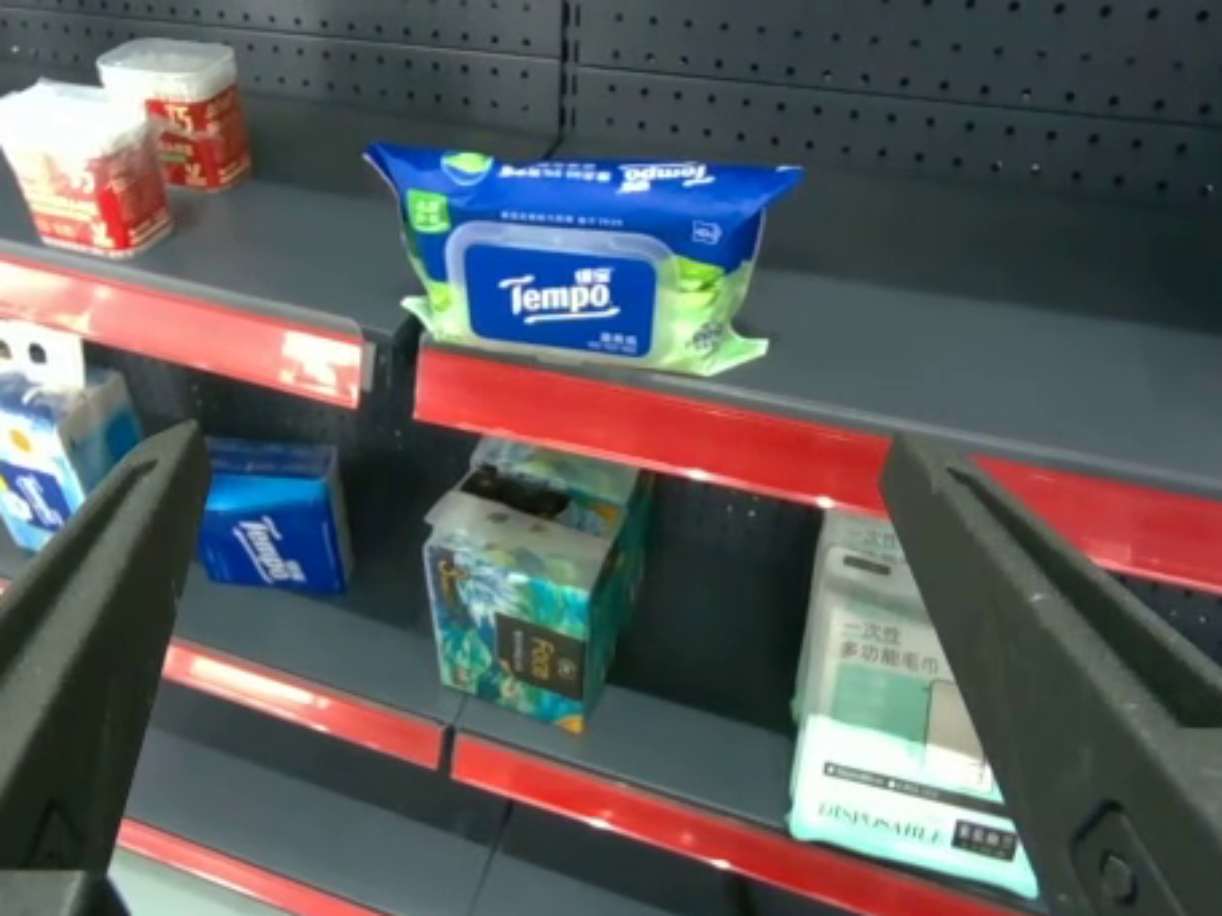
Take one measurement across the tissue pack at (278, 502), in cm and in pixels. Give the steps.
Actual span ≈ 13.4 cm
Opposite edges: (272, 585), (284, 443)
Span in pixels = √((284 - 272)² + (585 - 443)²) = 143 px
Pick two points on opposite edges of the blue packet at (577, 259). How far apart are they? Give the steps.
Actual span ≈ 9.6 cm
Opposite edges: (571, 359), (583, 160)
Span in pixels = √((583 - 571)² + (359 - 160)²) = 199 px
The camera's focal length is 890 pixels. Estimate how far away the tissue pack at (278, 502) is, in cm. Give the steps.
Depth = focal length × actual span / span in pixels = 890 × 13.4 / 143 = 83.4 cm
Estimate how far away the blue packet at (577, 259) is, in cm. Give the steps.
Depth = focal length × actual span / span in pixels = 890 × 9.6 / 199 = 42.9 cm
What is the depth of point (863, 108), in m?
0.60
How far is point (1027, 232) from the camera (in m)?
0.56
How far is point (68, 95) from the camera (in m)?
0.53
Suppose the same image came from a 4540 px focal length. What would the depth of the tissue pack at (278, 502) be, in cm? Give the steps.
Depth = focal length × actual span / span in pixels = 4540 × 13.4 / 143 = 425.4 cm
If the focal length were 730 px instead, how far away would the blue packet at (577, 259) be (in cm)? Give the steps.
Depth = focal length × actual span / span in pixels = 730 × 9.6 / 199 = 35.2 cm
